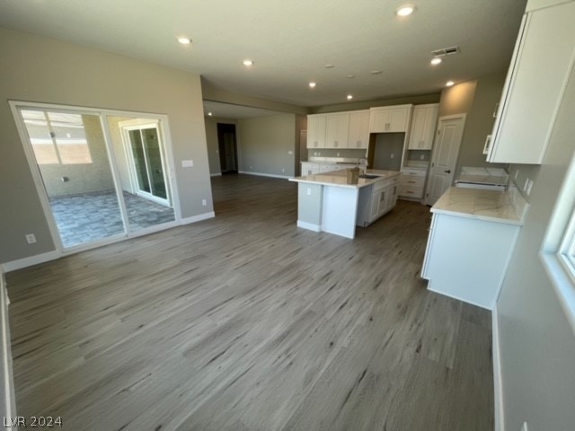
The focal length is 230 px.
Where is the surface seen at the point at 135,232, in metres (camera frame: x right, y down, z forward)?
(-2.64, 0.29, 3.96)

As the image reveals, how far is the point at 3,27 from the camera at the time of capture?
8.02ft

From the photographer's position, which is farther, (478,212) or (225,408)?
(478,212)

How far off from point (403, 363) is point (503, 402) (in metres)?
0.53

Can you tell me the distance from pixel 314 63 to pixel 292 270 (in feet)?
10.6

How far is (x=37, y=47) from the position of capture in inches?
105

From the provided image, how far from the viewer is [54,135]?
10.4ft

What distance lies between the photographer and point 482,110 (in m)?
4.43

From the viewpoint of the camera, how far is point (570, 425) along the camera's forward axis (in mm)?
727

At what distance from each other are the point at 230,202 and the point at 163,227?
2199 mm

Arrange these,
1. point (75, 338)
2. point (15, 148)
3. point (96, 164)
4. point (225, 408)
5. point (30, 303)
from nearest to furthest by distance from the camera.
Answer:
1. point (225, 408)
2. point (75, 338)
3. point (30, 303)
4. point (15, 148)
5. point (96, 164)

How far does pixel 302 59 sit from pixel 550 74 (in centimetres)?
283

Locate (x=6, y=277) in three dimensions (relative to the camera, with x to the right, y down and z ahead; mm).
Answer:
(-3348, 734, 2725)

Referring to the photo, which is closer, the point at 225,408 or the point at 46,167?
the point at 225,408

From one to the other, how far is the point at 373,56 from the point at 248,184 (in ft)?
20.0

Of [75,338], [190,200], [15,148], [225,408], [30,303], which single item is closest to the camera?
[225,408]

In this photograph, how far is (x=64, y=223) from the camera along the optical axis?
3639 mm

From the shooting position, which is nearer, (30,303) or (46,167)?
(30,303)

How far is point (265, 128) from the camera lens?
32.3 ft

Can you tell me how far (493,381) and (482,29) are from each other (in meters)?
3.41

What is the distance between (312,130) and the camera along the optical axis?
26.6ft

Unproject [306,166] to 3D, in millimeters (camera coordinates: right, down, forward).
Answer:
(698, -1770, 8258)

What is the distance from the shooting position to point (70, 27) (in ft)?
8.21
